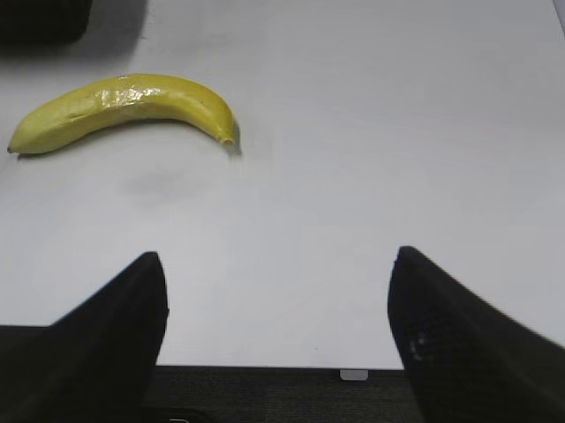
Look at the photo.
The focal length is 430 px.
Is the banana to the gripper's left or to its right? left
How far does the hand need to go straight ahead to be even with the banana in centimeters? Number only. 25.7
